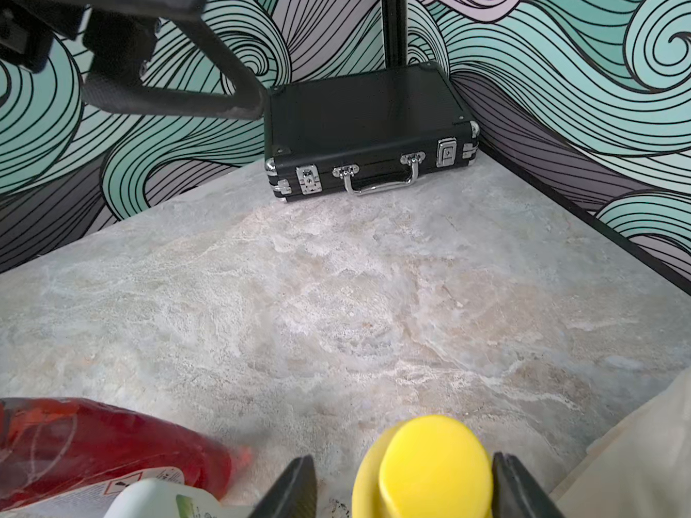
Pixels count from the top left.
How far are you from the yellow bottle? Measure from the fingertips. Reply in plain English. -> The Euclidean distance from the gripper fingertips to the yellow bottle is 1.9cm.
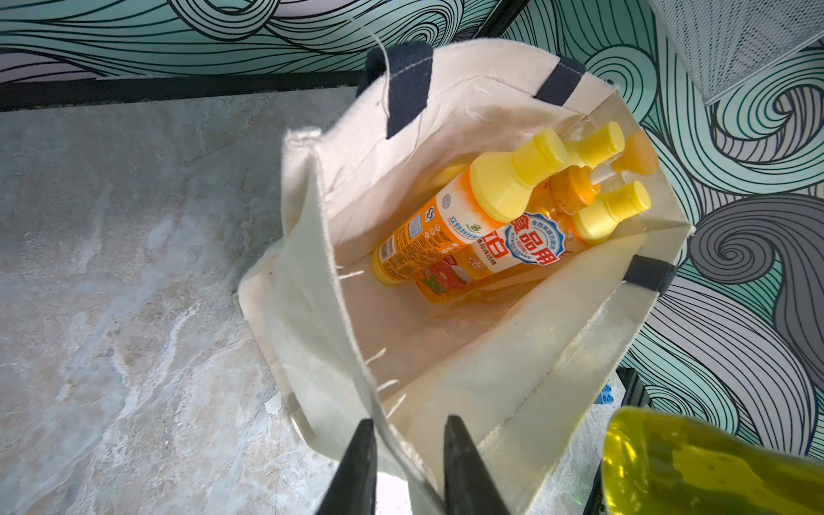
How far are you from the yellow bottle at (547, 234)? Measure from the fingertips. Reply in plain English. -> The Euclidean distance from the gripper fingertips to the yellow bottle at (547, 234) is 20.4cm.
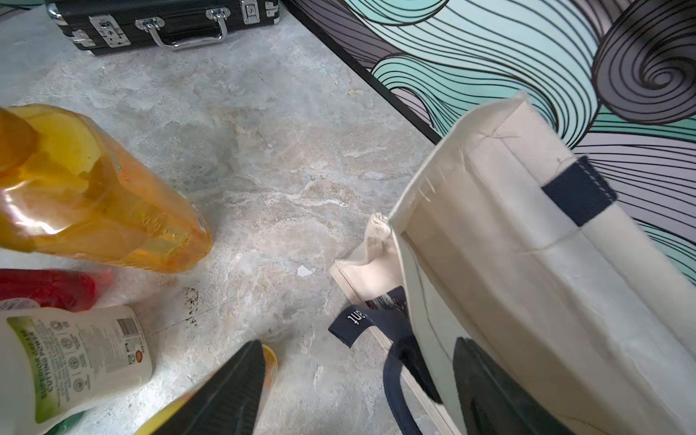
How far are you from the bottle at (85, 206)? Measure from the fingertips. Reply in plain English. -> The Euclidean distance from the gripper fingertips to the bottle at (85, 206) is 18.7cm.
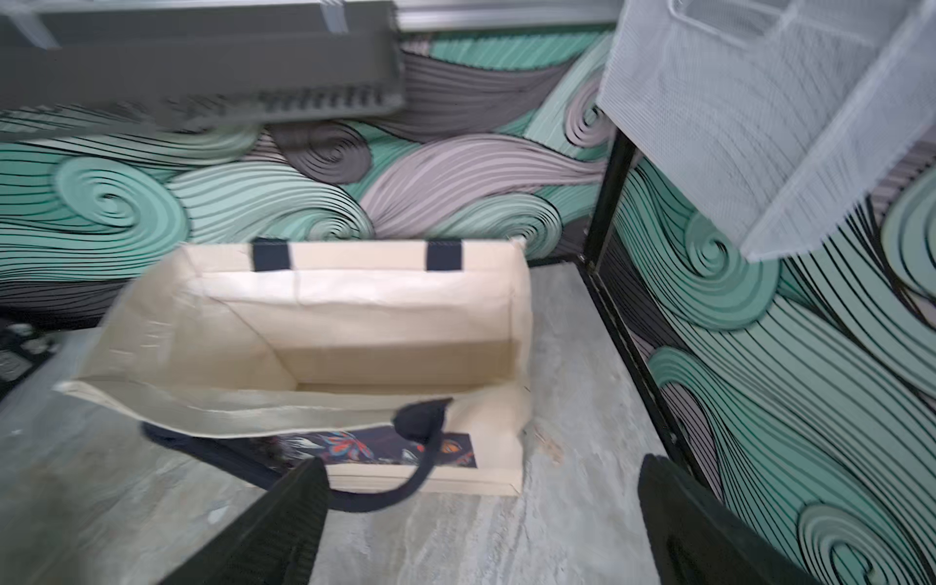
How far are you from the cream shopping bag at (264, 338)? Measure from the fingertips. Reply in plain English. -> The Euclidean distance from the gripper fingertips to the cream shopping bag is 38.4cm.
